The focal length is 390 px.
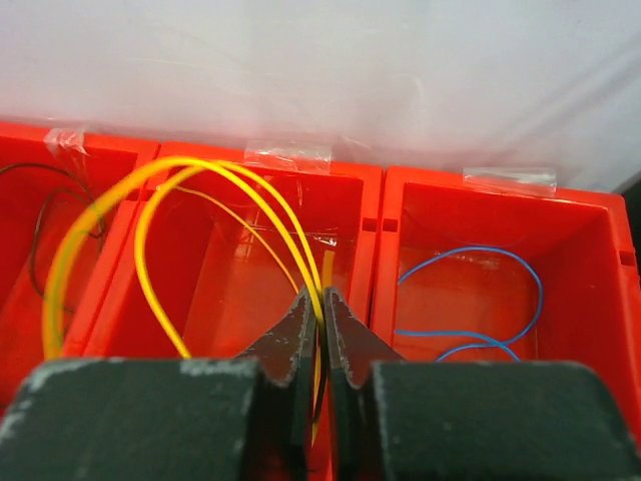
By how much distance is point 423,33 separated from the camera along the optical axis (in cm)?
15.5

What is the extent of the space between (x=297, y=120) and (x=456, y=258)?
137 mm

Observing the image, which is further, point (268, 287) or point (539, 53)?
point (268, 287)

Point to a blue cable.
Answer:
[472, 249]

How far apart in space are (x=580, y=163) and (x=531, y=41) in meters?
0.100

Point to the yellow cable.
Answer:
(100,207)

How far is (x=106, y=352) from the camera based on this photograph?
168 mm

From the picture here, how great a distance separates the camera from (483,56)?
16.2cm

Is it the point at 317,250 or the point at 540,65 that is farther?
the point at 317,250

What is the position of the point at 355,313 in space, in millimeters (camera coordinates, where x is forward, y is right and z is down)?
(114, 9, 20)

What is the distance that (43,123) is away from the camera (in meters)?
0.225

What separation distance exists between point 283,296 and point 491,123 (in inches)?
6.16

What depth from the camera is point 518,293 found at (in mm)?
253

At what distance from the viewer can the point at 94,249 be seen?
265 mm

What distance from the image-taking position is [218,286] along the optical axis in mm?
257

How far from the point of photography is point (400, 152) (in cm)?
22.4

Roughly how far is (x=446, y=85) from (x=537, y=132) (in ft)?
0.201

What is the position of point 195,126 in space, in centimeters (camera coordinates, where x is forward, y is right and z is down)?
(21.6, -7.1, -6.5)

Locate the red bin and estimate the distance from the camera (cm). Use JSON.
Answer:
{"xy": [371, 235], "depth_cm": 18.7}
